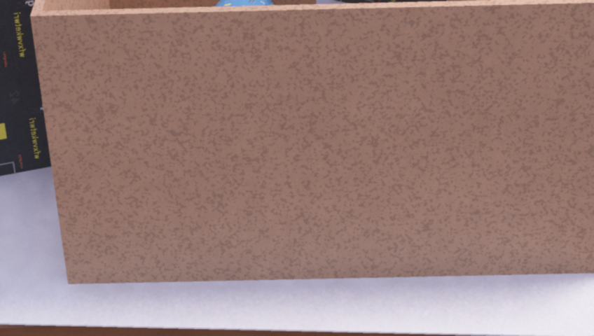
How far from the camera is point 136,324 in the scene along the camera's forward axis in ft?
3.498

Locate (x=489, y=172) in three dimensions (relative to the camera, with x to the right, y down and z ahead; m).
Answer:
(0.133, 0.003, 1.052)

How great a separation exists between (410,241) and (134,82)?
22.9 centimetres

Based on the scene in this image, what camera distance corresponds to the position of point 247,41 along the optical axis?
0.994 meters

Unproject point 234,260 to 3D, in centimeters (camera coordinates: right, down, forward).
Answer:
(-4.5, 6.6, 109.4)

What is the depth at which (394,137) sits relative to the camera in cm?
103.6

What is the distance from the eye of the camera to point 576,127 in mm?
1031

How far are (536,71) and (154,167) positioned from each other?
26.8 cm

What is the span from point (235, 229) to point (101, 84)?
147mm

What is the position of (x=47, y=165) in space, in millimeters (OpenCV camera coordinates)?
(-202, -2, 1233)

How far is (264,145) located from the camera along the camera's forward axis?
104.0 centimetres

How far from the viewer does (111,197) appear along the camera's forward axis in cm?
106.4

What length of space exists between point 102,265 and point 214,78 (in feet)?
0.585

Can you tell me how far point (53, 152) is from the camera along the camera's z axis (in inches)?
41.05

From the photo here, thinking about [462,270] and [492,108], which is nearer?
[492,108]

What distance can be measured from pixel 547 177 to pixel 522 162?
22mm

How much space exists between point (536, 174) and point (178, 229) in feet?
0.834

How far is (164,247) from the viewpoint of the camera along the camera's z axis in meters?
1.088

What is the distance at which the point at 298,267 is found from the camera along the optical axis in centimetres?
109.8
